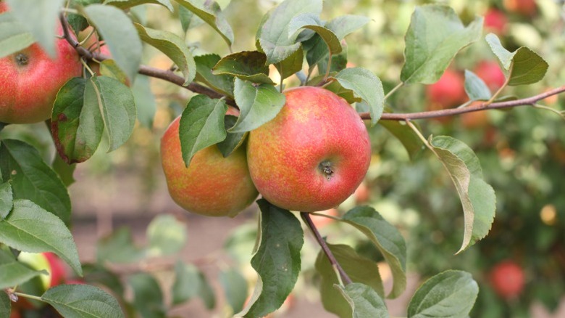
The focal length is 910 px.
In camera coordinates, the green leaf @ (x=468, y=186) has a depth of 55.4 cm.
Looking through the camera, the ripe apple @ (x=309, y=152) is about 53.6 cm away.
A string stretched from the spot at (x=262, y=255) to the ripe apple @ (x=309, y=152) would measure 7.7 cm.
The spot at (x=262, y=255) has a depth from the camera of 56.8 cm.
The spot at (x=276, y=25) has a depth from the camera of 55.8 cm.
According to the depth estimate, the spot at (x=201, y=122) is 53.6 cm from the camera.
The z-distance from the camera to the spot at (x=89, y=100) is 54.3 cm.
